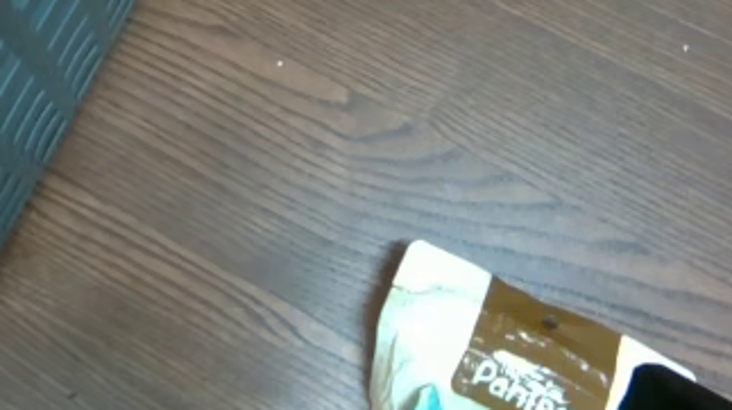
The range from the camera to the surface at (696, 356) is 17 in.
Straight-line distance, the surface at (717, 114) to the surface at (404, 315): 9 in.
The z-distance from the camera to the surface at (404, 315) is 15 in.
